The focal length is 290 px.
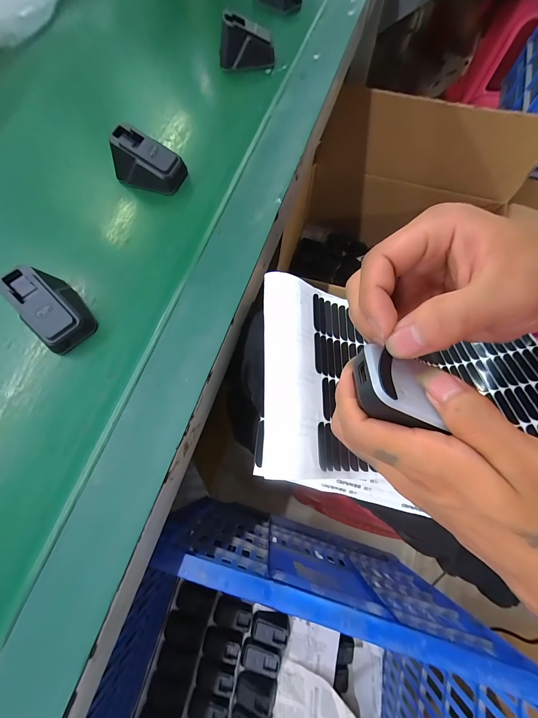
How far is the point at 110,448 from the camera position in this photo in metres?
0.22

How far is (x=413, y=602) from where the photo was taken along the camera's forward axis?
0.38 m

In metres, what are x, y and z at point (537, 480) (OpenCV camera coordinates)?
(0.114, 0.051, 0.122)

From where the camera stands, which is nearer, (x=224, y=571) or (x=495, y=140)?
(x=224, y=571)

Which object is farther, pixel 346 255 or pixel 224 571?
pixel 346 255

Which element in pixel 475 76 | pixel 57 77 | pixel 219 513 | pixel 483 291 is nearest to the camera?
pixel 483 291

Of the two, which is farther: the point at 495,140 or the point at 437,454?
the point at 495,140

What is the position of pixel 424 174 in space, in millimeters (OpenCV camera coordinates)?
(387, -459, 716)

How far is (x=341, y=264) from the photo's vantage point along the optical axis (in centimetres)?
91.8

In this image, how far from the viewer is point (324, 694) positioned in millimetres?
486

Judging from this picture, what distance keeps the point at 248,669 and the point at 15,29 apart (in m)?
1.05

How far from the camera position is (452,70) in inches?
43.30

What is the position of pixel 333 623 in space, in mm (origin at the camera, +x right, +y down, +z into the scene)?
(56, 232, 253)

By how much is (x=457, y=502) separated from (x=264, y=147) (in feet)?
1.18

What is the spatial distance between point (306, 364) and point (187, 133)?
316 mm

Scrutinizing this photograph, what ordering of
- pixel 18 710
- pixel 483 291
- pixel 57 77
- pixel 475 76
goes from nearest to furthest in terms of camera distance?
1. pixel 483 291
2. pixel 18 710
3. pixel 57 77
4. pixel 475 76

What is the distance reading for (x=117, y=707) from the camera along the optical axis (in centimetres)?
46.5

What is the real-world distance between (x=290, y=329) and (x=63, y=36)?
0.96m

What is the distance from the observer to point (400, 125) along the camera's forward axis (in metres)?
0.62

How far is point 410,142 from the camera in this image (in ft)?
2.12

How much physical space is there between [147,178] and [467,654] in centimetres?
52.7

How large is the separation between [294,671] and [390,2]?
1.33 metres

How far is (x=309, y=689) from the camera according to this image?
490mm
